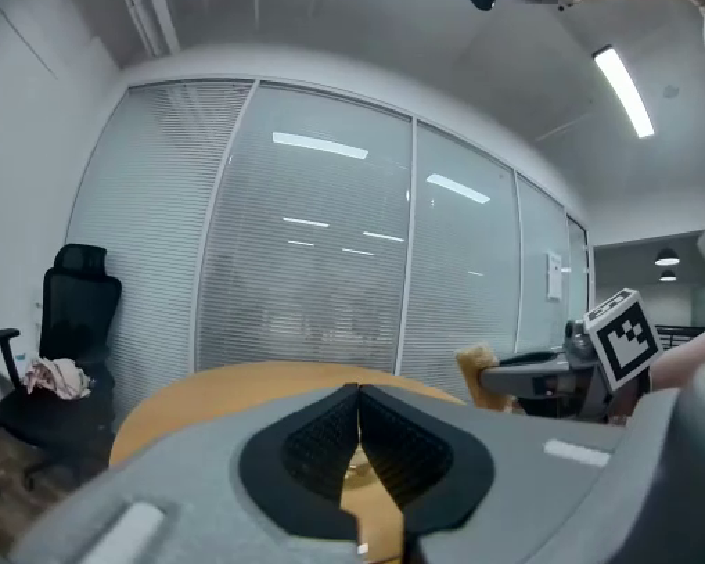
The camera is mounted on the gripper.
closer to camera: the spot at (547, 322) or the spot at (468, 365)?
the spot at (468, 365)
closer to camera: the spot at (306, 143) or the spot at (533, 165)?
the spot at (306, 143)
closer to camera: the spot at (367, 135) or the spot at (208, 205)?
the spot at (208, 205)
Kindly provide the distance between the spot at (468, 365) and the spot at (547, 322).
about 230.6 centimeters
Tell me the distance between the spot at (533, 165) and the spot at (208, 205).
about 308.1 centimeters
